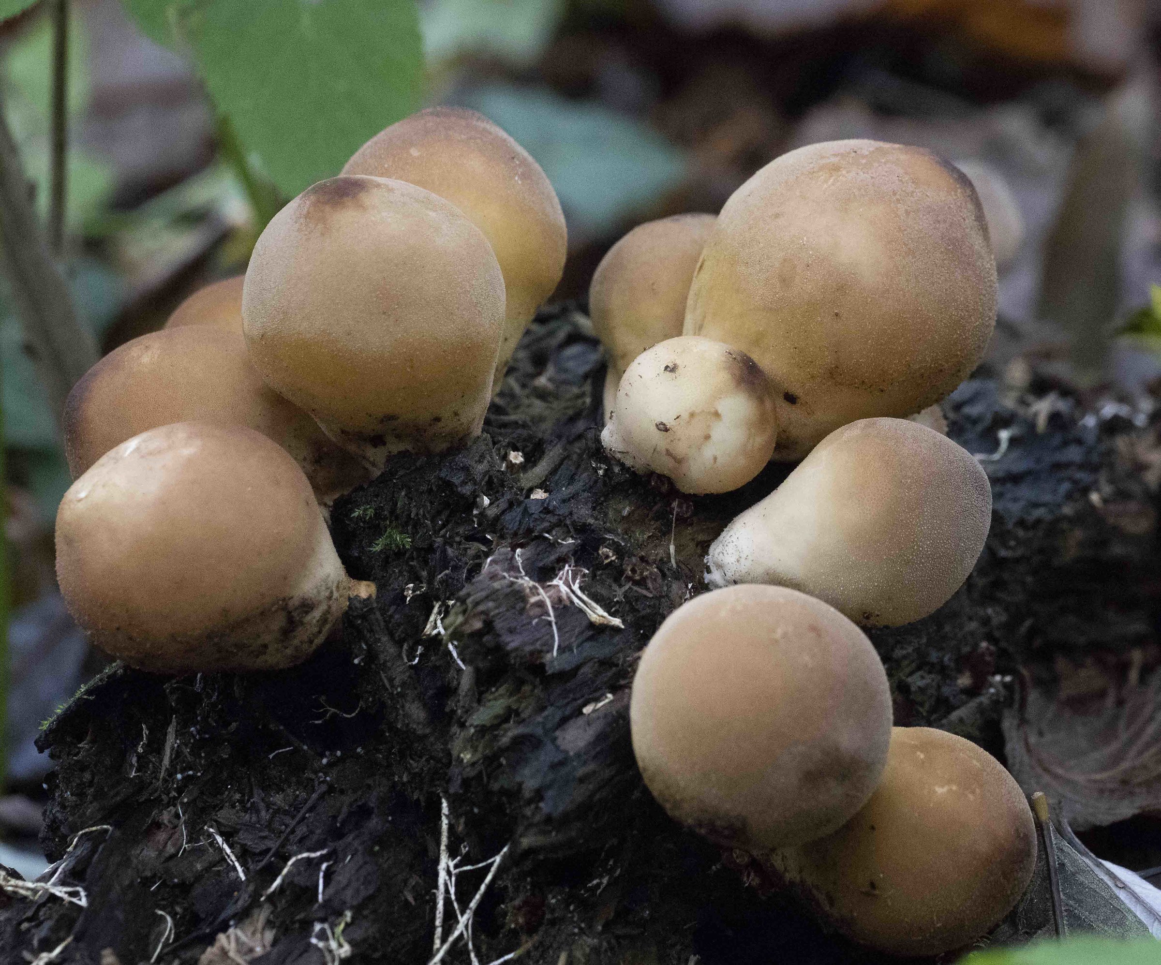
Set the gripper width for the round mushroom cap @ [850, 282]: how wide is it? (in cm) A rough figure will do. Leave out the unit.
3

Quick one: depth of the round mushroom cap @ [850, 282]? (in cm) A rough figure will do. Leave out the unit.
17

